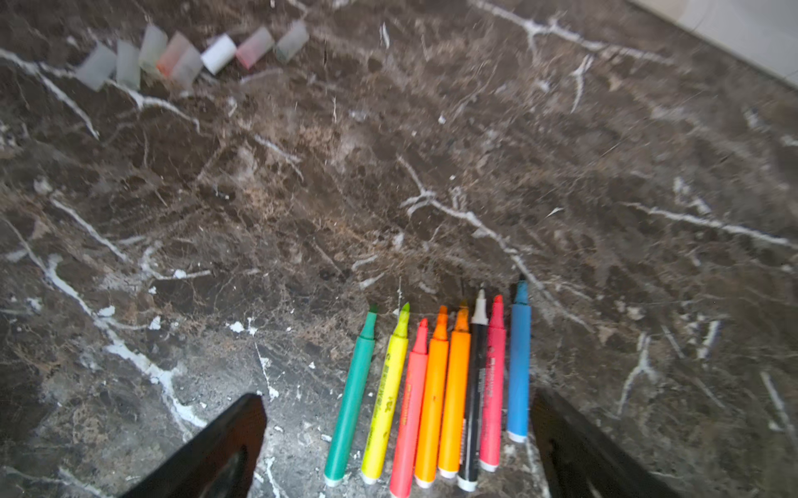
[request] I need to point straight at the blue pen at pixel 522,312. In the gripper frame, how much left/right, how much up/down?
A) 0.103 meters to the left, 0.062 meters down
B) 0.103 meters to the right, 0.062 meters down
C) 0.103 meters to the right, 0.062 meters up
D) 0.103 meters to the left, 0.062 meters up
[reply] B)
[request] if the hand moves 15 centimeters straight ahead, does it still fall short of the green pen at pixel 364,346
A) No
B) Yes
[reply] A)
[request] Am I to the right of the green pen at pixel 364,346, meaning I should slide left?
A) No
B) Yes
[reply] B)
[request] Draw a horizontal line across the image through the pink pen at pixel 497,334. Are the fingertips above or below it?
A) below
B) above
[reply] A)
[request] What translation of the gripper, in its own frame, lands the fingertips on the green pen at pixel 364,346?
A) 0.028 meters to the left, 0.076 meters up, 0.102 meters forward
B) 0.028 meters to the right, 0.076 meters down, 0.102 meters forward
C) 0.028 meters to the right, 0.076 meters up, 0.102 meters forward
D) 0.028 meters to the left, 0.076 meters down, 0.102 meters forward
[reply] D)
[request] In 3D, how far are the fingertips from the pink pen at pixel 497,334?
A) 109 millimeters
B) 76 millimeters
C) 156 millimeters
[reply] C)
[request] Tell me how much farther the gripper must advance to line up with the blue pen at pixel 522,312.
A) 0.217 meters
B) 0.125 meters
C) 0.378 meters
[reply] B)
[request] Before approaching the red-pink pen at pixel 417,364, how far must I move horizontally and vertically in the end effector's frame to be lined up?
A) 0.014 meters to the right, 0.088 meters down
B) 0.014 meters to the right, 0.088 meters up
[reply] A)
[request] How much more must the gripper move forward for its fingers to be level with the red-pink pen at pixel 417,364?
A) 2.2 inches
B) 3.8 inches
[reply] B)
